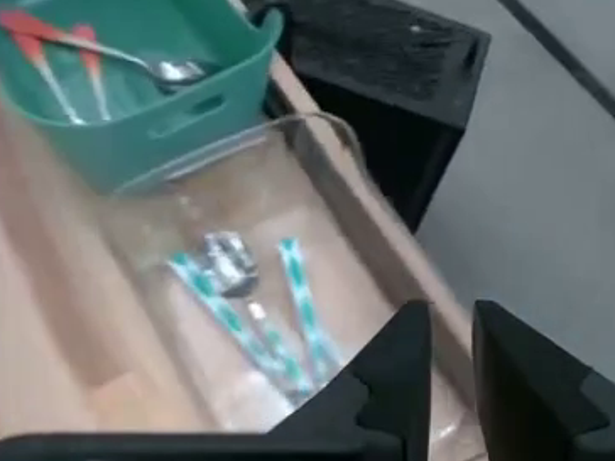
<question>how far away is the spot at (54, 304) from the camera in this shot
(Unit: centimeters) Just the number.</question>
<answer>42.2</answer>
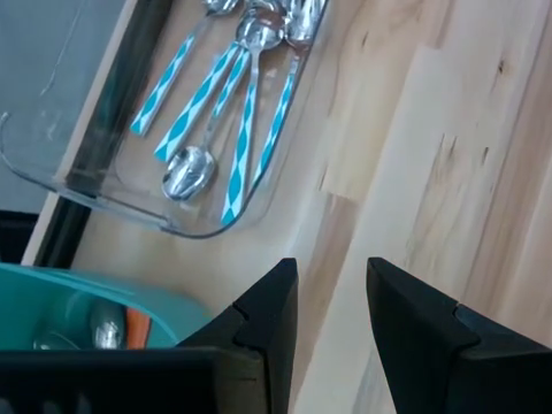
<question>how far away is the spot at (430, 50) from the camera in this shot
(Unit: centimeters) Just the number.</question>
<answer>31.3</answer>
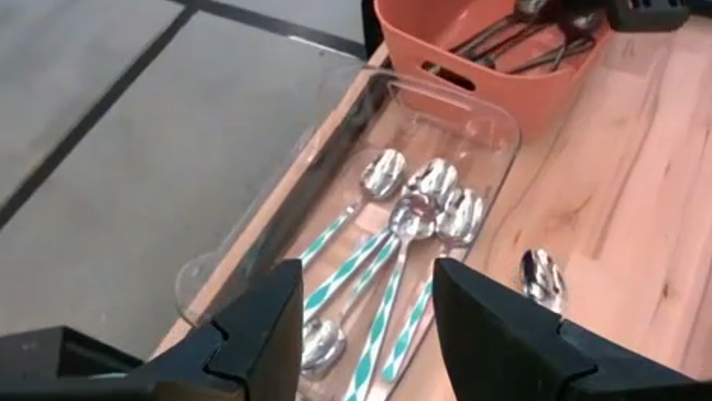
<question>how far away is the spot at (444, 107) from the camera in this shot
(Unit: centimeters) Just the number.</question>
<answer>47.0</answer>
